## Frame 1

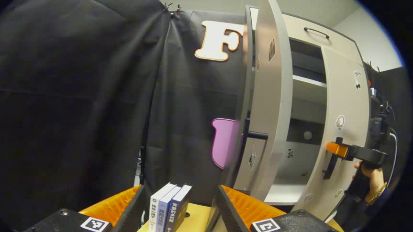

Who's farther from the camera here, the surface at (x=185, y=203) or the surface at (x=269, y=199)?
the surface at (x=185, y=203)
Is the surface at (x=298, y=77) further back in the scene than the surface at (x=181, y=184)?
nope
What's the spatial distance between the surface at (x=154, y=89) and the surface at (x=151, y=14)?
~44.5 centimetres
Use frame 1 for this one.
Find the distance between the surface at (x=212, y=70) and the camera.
~71.2 centimetres
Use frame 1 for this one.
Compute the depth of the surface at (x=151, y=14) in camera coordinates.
~55.2 centimetres
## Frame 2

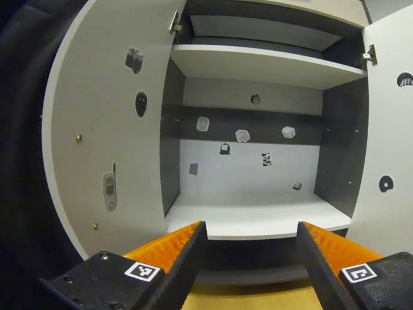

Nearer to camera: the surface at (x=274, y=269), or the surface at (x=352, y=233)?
the surface at (x=352, y=233)
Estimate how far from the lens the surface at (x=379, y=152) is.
~27.7 centimetres
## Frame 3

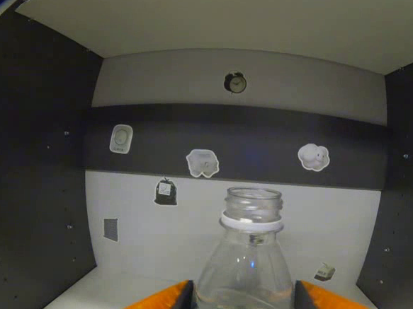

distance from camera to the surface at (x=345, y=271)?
~25.2 centimetres
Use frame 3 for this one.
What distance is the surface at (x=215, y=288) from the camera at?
~10.7 centimetres
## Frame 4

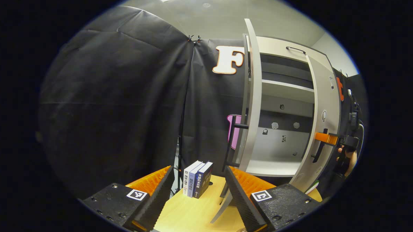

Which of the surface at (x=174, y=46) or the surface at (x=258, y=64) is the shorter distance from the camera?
the surface at (x=258, y=64)
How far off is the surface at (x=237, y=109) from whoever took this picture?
~70.0 centimetres
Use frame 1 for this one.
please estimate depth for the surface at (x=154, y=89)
~66.7 centimetres
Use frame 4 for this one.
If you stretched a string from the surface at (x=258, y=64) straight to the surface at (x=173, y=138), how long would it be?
~65.4 centimetres
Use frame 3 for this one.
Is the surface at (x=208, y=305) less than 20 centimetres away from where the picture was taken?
yep
